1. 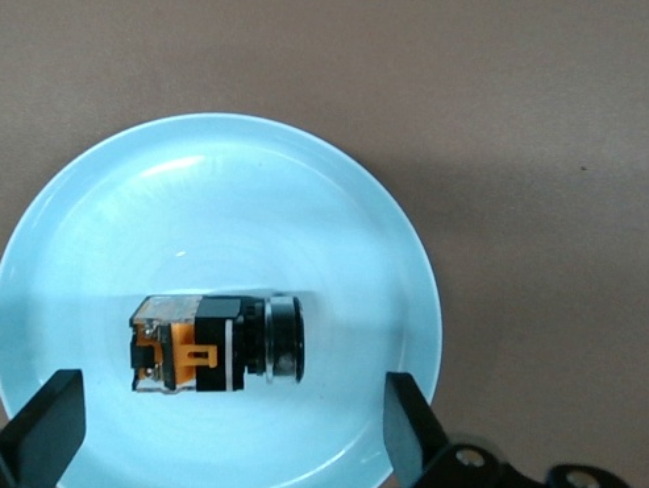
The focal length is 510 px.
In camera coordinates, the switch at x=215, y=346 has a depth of 19.3 cm.
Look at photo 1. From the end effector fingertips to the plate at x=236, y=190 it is 8.7 cm.
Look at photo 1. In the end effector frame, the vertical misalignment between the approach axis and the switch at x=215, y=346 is 0.7 cm up.
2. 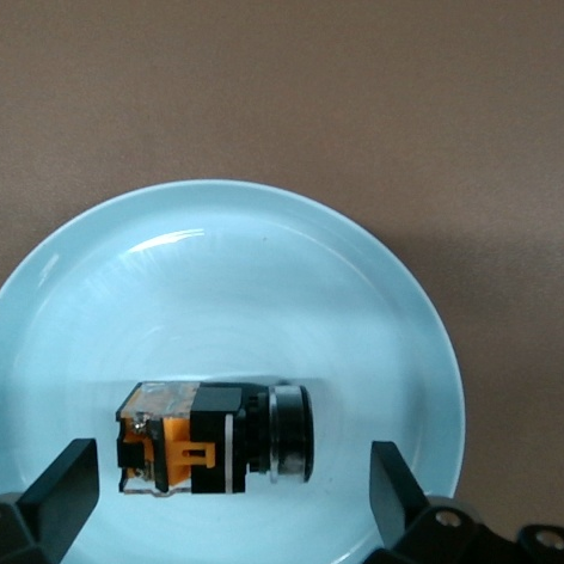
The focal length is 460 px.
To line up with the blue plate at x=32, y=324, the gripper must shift left.
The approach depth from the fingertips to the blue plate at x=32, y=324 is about 1.4 cm.
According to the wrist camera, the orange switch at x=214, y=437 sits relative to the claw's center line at 1.4 cm up.
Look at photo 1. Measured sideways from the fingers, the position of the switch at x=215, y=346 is 0.9 cm to the left.
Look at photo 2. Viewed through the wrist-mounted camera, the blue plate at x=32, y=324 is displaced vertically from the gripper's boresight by 4.9 cm up.
